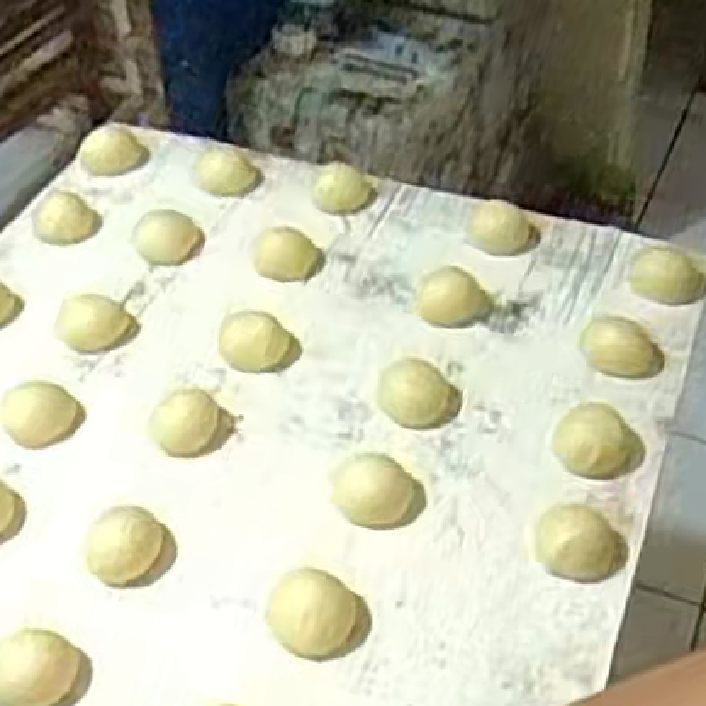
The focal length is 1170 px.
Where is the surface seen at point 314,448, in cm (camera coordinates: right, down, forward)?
(-2.7, 6.8, 84.3)

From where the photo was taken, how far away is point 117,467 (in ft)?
2.72

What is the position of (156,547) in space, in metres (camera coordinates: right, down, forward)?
(-0.126, 0.124, 0.775)

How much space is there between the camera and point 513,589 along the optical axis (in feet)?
2.49

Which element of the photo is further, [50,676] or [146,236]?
[146,236]

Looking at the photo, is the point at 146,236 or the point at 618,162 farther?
the point at 618,162

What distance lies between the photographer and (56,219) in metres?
1.02

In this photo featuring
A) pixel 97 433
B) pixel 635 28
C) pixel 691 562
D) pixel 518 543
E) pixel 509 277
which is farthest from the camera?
pixel 635 28

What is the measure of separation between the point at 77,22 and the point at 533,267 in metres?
1.82

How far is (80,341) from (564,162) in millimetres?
1708

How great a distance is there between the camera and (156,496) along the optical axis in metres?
0.81

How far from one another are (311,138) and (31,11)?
114.9cm

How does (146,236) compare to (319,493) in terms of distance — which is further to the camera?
(146,236)

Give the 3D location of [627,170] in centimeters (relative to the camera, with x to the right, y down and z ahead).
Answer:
(62.3, -41.4, 260.9)

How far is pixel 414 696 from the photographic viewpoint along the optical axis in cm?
70.7

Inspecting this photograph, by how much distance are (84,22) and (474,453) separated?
1.95 metres

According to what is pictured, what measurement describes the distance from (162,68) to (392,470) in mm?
874

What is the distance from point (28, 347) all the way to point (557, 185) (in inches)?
69.48

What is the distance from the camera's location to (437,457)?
0.83 m

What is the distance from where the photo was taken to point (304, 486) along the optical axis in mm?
814

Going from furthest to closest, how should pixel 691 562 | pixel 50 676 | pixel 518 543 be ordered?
pixel 691 562
pixel 518 543
pixel 50 676

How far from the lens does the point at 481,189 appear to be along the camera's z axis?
2416mm

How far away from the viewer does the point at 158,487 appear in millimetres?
818
